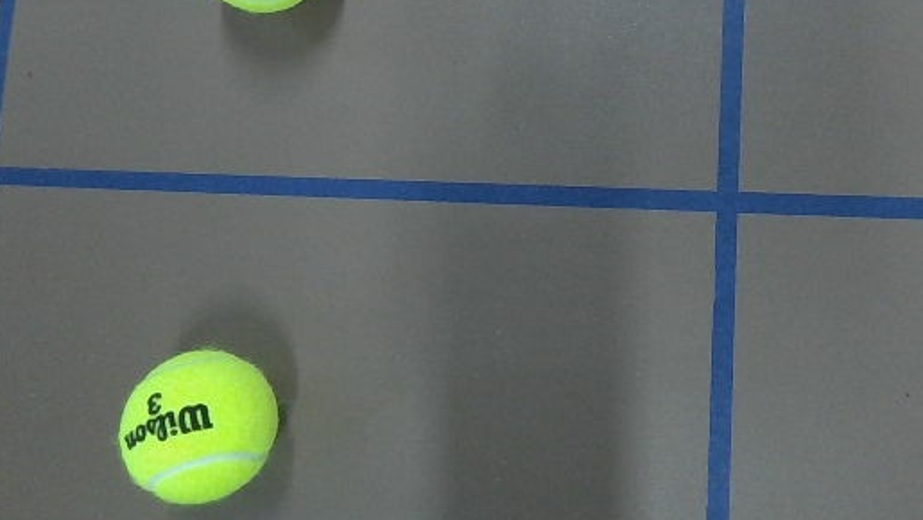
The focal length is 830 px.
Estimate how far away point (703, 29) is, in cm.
40.6
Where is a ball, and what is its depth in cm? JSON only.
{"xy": [199, 420], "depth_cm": 35.9}
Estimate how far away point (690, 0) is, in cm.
40.9
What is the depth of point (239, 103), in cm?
43.9
